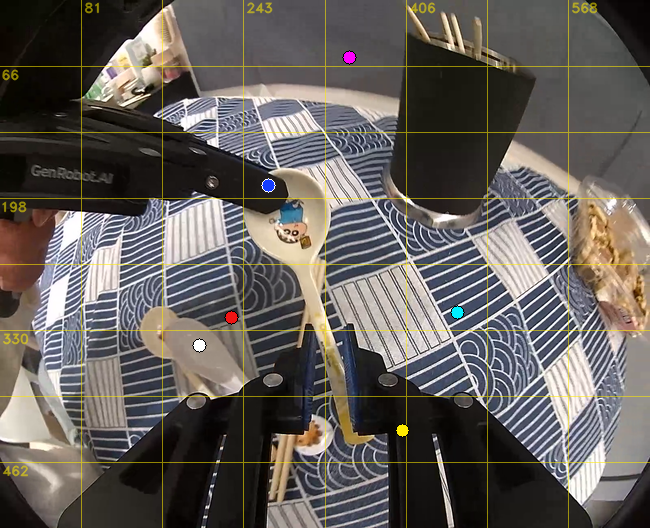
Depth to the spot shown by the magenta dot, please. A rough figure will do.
Approx. 30 centimeters.

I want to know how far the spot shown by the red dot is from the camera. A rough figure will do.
Approx. 19 centimeters.

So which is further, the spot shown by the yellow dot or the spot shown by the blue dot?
The spot shown by the blue dot.

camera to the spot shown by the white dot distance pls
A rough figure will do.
Approx. 16 centimeters.

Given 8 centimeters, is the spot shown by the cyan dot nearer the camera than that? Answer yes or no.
No.

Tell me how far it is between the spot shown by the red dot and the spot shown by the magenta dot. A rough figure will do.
Approx. 43 centimeters.

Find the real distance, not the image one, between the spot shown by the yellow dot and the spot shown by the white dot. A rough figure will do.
Approx. 16 centimeters.

